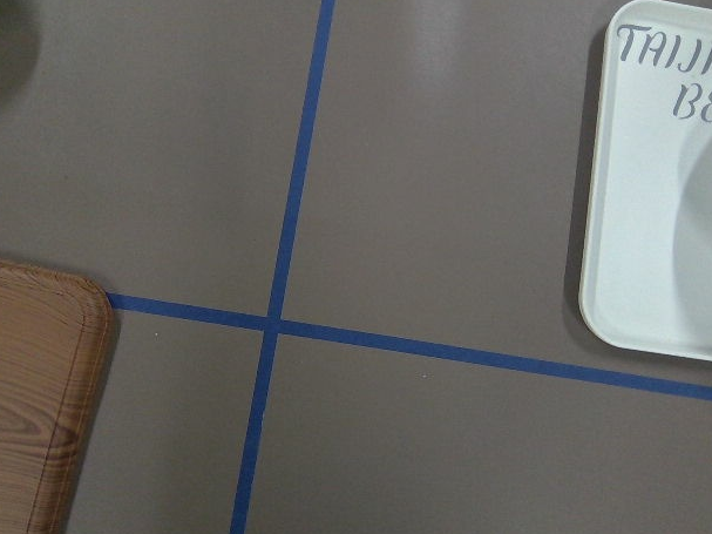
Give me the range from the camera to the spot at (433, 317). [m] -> 0.393 m
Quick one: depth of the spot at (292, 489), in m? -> 0.375 m
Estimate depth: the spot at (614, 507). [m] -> 0.381 m
